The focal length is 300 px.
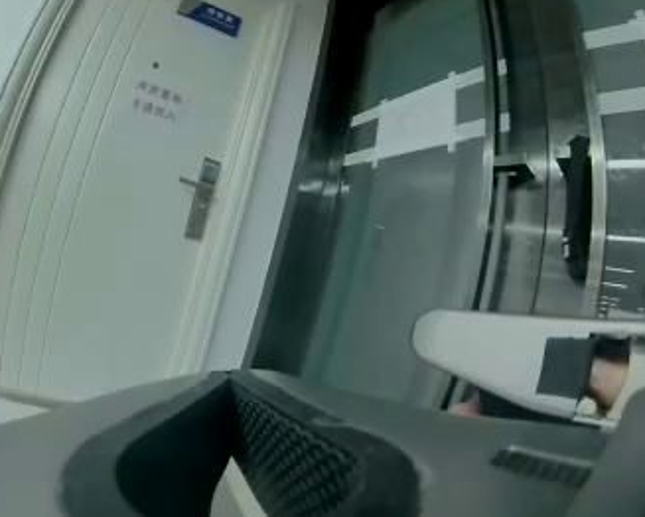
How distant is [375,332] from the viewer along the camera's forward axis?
99.1 cm

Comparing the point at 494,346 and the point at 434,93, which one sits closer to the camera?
the point at 494,346

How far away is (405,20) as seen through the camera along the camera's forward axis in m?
1.10

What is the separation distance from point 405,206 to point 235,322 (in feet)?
2.68

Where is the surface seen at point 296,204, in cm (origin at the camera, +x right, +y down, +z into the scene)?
(-10.3, -22.9, 125.3)

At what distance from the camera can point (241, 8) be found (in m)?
1.08

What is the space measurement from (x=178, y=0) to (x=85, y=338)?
1.50 meters

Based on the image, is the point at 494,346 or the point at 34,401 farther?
the point at 34,401

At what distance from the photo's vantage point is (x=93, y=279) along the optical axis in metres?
0.90

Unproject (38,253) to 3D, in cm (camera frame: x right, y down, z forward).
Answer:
(-100.7, 0.7, 75.5)

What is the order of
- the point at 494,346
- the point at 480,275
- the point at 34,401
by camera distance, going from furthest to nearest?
1. the point at 34,401
2. the point at 480,275
3. the point at 494,346

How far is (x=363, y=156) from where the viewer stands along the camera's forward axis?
3.848ft

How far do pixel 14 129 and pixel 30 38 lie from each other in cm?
36.3

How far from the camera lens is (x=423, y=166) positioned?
37.53 inches

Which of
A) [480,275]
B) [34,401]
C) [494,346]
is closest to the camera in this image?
[494,346]

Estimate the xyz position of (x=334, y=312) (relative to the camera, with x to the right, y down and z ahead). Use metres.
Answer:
(0.048, 0.204, 1.151)

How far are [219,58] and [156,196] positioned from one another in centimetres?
67.5

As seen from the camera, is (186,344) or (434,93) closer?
(434,93)

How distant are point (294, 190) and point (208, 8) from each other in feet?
3.03

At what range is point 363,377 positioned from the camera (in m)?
0.98

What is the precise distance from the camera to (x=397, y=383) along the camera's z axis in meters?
0.88

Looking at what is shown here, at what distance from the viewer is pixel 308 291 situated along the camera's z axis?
1279 millimetres

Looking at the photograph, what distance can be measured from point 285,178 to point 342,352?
0.76m
